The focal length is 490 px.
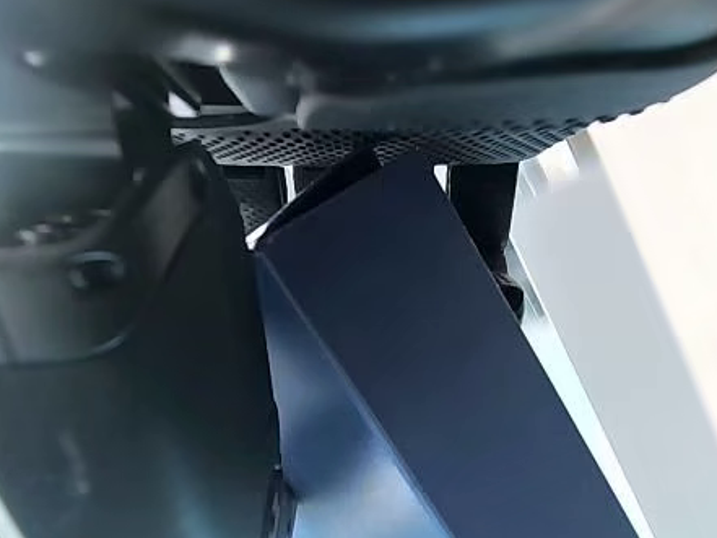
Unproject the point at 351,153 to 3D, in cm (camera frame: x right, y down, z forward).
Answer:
(-0.1, -1.9, 8.4)

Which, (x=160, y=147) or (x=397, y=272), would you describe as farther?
(x=397, y=272)

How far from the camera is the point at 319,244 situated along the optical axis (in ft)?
0.250

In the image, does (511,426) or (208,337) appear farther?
(511,426)

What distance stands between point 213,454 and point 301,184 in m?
0.059

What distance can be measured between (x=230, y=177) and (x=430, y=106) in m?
0.063

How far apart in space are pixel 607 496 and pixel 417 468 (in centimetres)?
4.4

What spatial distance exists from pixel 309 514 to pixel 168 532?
3.8 cm

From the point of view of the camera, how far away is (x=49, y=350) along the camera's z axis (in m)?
0.050

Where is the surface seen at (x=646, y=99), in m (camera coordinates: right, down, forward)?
(0.034, -0.020, 0.060)

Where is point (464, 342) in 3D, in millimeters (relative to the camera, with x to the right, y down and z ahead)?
(18, 13, 85)

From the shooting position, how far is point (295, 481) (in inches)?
3.53

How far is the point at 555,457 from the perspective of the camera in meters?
0.090

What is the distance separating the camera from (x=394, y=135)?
7.8 cm

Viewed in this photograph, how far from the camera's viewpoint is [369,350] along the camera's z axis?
0.256ft

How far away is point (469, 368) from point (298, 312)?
3.2 centimetres

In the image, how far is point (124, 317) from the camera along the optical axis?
5.1 cm

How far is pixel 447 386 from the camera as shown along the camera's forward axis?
0.083 m

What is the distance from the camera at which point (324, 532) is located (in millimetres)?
94

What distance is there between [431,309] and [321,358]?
0.020 m

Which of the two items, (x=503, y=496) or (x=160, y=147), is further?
(x=503, y=496)
